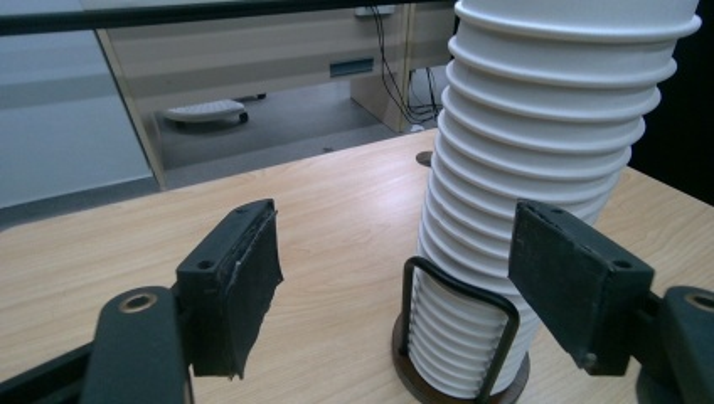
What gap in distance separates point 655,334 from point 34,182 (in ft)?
5.451

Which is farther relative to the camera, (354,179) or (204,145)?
(204,145)

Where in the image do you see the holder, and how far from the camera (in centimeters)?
[506, 339], 20.4 centimeters

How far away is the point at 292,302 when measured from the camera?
1.115 ft

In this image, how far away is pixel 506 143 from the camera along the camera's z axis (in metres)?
0.145

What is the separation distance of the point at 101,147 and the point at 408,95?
1303 millimetres

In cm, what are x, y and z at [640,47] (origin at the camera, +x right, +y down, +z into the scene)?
(9.5, -5.2, 12.1)

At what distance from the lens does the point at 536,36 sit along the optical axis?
4.48 inches

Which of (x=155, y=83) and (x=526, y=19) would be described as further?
(x=155, y=83)

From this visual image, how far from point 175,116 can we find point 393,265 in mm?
1797

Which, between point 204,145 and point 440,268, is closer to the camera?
point 440,268

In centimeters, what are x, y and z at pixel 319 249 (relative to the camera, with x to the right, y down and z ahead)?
(-4.1, 5.1, 39.5)

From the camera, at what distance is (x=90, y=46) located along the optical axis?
1.124m

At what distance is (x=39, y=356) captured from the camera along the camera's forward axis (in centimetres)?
29.8

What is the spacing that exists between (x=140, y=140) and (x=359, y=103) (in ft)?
3.876

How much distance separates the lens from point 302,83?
1.548 metres

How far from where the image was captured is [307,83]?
1.558m

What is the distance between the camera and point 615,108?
13.3cm
